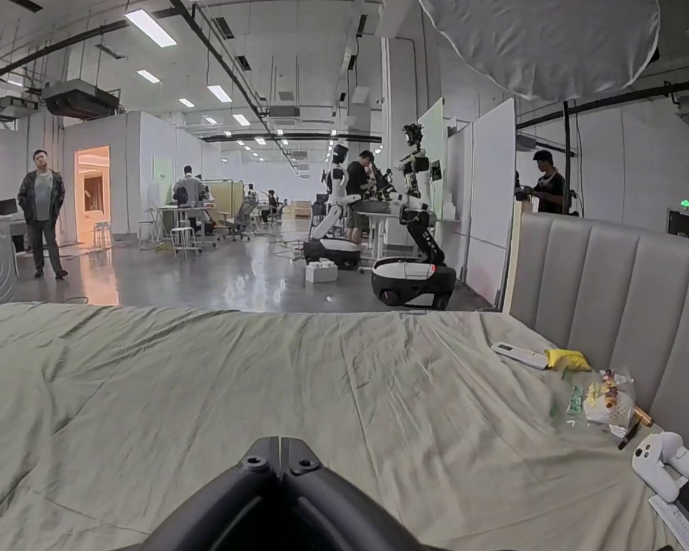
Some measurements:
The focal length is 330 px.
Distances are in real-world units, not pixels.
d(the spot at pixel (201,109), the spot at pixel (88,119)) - 2.7 m.
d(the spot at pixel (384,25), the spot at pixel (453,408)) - 5.1 m.
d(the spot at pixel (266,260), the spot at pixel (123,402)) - 4.3 m.
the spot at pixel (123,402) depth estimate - 0.4 m.
